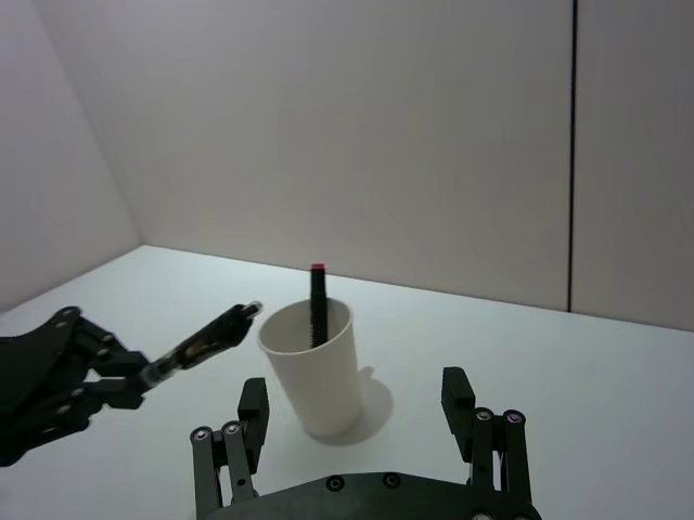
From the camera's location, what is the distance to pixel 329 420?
42.4cm

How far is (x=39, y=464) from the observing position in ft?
1.55

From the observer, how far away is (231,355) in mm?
560

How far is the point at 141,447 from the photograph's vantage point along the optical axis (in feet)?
1.52

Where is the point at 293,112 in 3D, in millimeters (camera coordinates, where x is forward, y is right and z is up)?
(573, -75, 199)

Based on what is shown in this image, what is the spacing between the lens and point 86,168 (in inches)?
32.67

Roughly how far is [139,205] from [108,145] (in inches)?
5.20

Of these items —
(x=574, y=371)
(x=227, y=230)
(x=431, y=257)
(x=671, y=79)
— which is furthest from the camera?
(x=227, y=230)

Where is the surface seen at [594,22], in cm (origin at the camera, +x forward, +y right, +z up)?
(36.2, 21.1, 20.4)

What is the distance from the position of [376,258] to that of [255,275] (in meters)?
0.22

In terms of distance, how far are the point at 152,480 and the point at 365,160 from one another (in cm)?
43.9

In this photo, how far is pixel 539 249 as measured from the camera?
0.51m

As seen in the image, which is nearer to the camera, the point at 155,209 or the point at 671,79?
the point at 671,79

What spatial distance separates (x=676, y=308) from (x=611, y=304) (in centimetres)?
6.2

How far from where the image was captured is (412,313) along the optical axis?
577 mm

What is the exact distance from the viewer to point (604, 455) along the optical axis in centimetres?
38.7

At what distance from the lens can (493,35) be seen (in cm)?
40.5

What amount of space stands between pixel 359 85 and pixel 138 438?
47.9 centimetres

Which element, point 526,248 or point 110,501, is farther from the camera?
point 526,248

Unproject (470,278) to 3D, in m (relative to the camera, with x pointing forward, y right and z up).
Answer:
(0.585, 0.166, -0.026)

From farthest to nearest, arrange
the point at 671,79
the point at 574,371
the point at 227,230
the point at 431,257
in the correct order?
the point at 227,230 → the point at 431,257 → the point at 574,371 → the point at 671,79

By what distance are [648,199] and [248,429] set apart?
0.45m
